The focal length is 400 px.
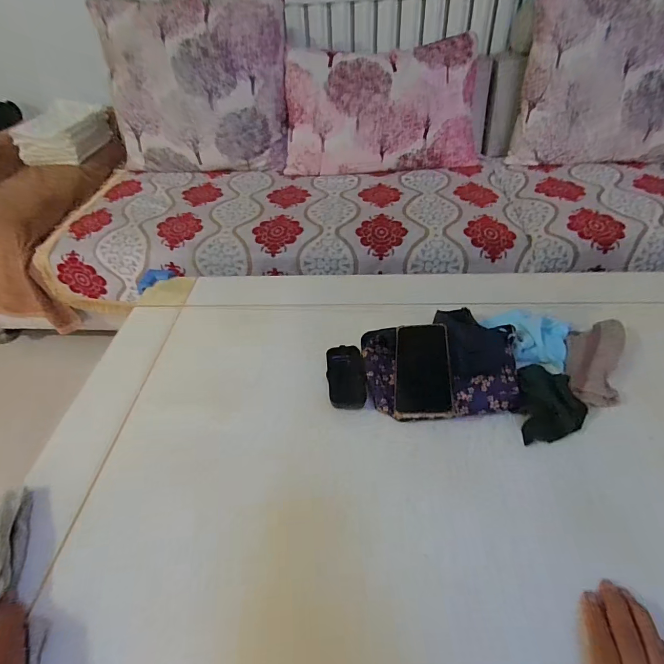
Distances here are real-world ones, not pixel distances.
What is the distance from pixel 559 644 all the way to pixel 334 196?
1118 millimetres

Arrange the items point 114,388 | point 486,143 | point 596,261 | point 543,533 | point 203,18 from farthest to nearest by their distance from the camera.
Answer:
point 486,143, point 203,18, point 596,261, point 114,388, point 543,533

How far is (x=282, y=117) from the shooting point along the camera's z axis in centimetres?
134.0

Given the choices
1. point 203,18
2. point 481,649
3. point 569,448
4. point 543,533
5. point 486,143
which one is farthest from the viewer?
point 486,143

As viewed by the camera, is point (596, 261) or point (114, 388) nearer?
point (114, 388)

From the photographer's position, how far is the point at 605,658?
33.8 cm

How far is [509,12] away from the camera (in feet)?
4.59

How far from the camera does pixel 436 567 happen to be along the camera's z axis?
0.41 m

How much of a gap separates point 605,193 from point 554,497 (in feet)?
3.55

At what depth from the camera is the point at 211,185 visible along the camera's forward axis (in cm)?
131.5

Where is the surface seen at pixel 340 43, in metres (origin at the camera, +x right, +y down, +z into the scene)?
(0.033, -1.068, 1.483)

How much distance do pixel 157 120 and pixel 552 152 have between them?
4.257 ft

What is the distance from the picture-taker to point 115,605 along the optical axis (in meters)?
0.40

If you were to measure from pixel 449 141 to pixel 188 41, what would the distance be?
0.85 metres

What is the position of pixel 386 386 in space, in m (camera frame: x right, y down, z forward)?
(0.077, 0.076, 0.563)

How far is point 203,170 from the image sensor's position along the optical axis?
138.6 centimetres

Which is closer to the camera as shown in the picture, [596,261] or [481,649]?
[481,649]

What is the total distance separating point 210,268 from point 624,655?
3.425 ft

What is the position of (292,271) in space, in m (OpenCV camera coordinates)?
(-0.106, -0.160, 1.065)

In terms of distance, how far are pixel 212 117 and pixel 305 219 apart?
1.656ft

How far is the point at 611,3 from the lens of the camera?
3.594 ft

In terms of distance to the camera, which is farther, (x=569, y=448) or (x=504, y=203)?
(x=504, y=203)

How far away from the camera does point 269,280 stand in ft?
2.90
